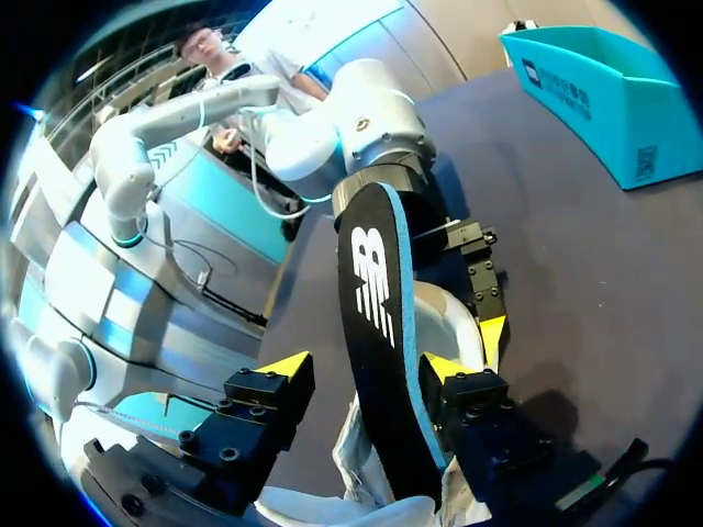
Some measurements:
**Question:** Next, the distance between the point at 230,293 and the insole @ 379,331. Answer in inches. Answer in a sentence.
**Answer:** Measured in 3D, the distance from the point at 230,293 to the insole @ 379,331 is 93.7 inches.

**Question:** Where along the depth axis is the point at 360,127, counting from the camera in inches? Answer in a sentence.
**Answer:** The distance between the lens and the point at 360,127 is 7.6 inches.

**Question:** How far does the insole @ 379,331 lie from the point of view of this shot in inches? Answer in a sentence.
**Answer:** The insole @ 379,331 sits 4.2 inches from the camera.

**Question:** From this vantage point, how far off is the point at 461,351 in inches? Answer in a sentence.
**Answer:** The z-distance from the camera to the point at 461,351 is 4.8 inches.

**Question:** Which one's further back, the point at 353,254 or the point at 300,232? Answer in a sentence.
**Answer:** Between the point at 353,254 and the point at 300,232, the object deeper in the scene is the point at 300,232.

